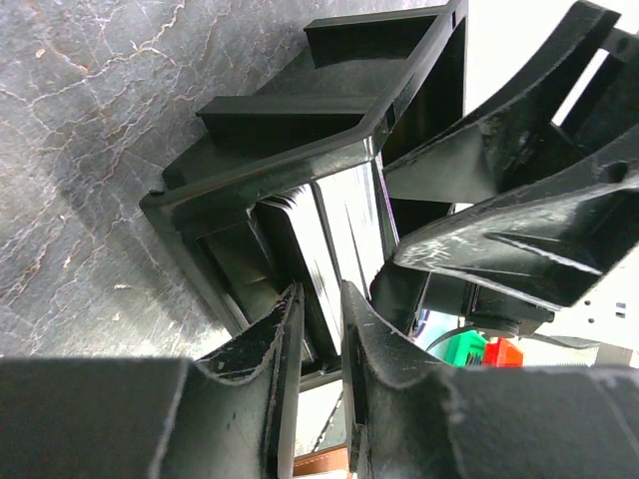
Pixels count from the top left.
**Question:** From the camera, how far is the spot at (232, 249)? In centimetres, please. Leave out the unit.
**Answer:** 12.9

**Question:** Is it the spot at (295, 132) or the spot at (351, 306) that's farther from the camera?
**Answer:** spot at (295, 132)

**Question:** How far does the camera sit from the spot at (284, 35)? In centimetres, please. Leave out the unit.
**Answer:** 19.5

